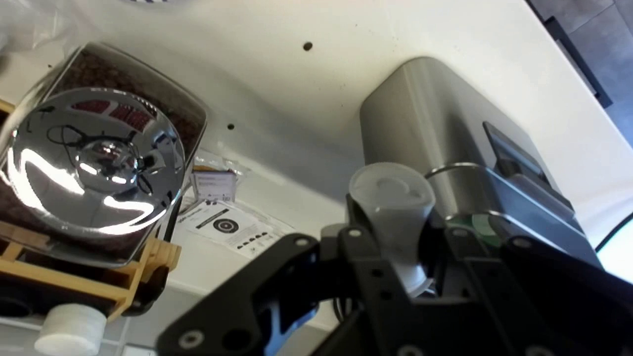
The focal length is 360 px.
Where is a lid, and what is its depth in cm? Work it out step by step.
Location: (95, 155)
Edges: (95, 88), (95, 237)
Size in the image = 237 - 88 = 149 px
Actual size ~ 12.3 cm
Distance from the camera = focal length * actual size / size in the image = 360 * 12.3 / 149 = 29.7 cm
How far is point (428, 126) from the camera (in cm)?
32.9
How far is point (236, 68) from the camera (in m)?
0.408
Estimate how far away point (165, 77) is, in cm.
39.8
